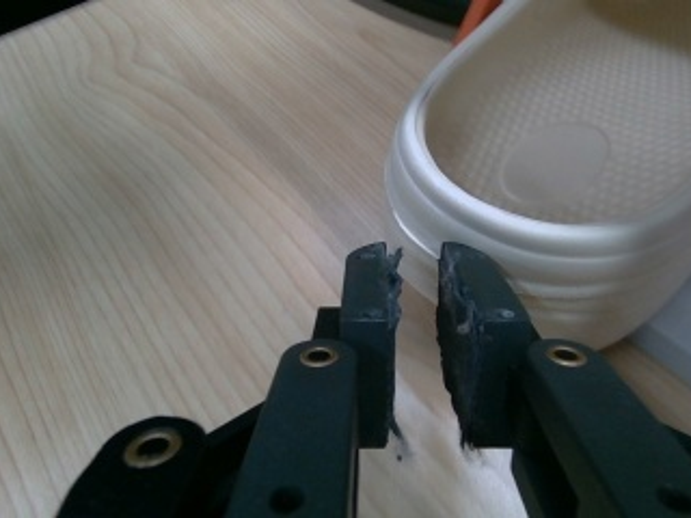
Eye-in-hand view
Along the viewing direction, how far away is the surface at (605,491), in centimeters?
Depth: 4.6cm.

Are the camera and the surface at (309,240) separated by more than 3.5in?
yep

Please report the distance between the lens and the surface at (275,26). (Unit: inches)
10.6in from the camera.

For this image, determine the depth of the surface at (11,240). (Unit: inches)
Maybe 7.9in.

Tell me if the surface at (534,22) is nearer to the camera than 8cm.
nope

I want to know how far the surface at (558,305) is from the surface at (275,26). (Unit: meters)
Somewhere around 0.240m.

